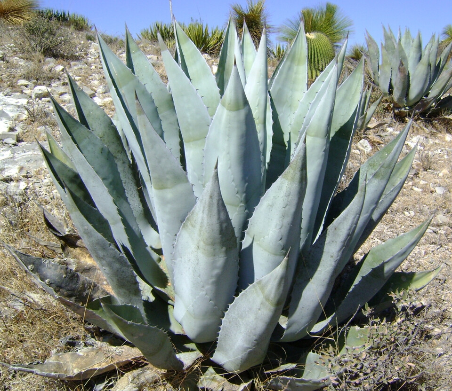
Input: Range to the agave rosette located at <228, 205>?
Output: 189 centimetres
